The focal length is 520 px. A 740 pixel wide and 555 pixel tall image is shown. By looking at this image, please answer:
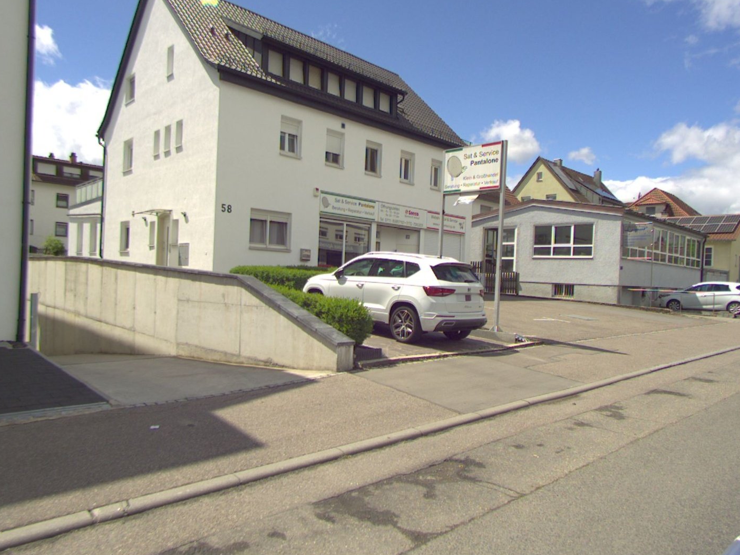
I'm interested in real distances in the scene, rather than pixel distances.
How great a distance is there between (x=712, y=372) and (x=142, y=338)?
11.8 meters

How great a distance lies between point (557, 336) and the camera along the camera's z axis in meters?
12.3

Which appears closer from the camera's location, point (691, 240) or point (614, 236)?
point (614, 236)

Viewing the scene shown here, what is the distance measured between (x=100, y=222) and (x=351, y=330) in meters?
21.0

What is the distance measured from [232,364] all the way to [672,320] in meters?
15.5

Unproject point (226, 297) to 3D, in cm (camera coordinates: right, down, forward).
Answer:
(-270, 35, 966)

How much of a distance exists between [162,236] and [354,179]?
306 inches

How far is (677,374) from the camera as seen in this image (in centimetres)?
887

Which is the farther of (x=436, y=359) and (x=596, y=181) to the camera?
(x=596, y=181)

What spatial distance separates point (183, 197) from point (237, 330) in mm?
10410

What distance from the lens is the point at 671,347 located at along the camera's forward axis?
39.2 feet

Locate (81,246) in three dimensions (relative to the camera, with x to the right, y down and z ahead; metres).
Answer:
(-15.57, -1.61, 27.25)

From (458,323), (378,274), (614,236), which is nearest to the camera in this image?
(458,323)

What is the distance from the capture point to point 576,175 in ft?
173

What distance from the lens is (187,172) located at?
17971mm

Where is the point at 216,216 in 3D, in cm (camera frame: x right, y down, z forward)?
(-494, -187, 1653)

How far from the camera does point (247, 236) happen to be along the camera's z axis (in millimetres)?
17353

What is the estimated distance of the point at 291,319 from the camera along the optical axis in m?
8.19

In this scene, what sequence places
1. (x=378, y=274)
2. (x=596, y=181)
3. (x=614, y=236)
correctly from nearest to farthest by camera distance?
(x=378, y=274) < (x=614, y=236) < (x=596, y=181)

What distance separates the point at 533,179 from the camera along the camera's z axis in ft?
169

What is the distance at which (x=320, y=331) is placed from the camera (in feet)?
24.9

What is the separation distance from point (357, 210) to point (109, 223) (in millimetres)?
11987

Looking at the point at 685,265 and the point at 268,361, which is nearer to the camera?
the point at 268,361
